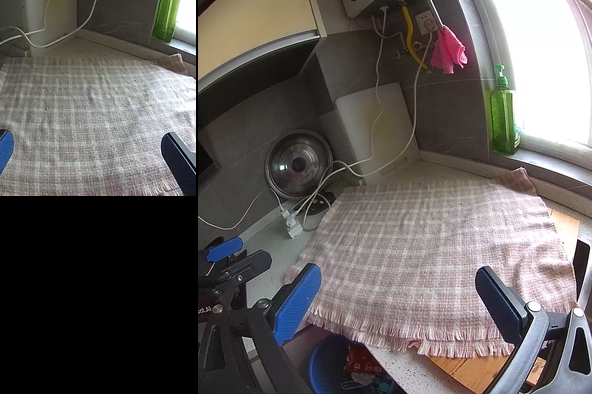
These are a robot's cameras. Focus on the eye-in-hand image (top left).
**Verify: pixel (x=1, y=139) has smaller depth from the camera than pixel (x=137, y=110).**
Yes

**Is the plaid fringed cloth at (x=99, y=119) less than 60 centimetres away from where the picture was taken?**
Yes

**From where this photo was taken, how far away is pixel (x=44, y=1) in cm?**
51.1 centimetres

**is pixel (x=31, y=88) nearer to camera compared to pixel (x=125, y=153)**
No

